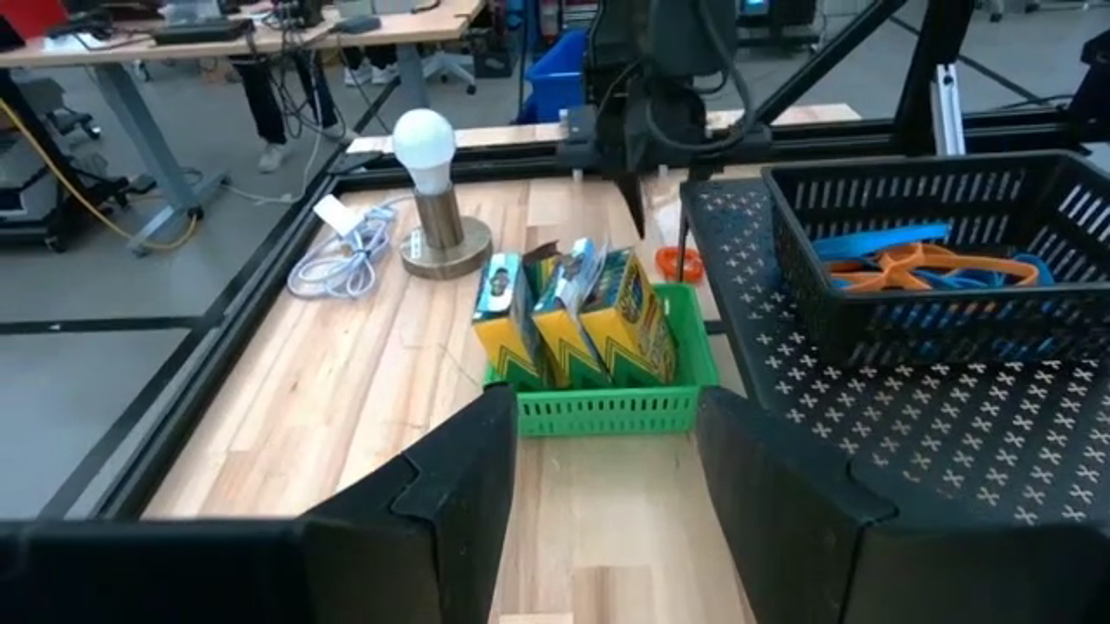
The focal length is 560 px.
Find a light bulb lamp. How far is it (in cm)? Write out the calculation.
Pixel: (448, 245)
Edge pixels: (437, 113), (448, 278)
Span in the image = sqrt((448 - 437)^2 + (278 - 113)^2) = 165 px
Physical span: about 15.6 cm
Depth = focal length * physical span / span in the image = 560 * 15.6 / 165 = 52.9 cm
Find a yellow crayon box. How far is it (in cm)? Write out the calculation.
Pixel: (507, 331)
Edge pixels: (490, 258), (519, 389)
Span in the image = sqrt((519 - 490)^2 + (389 - 258)^2) = 134 px
Physical span: about 9.4 cm
Depth = focal length * physical span / span in the image = 560 * 9.4 / 134 = 39.3 cm
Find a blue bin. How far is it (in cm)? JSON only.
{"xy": [557, 70], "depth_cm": 182.7}
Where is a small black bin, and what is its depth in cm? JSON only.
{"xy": [1024, 201], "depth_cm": 29.5}
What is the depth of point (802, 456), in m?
0.074
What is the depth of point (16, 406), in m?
1.685
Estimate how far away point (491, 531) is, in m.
0.086
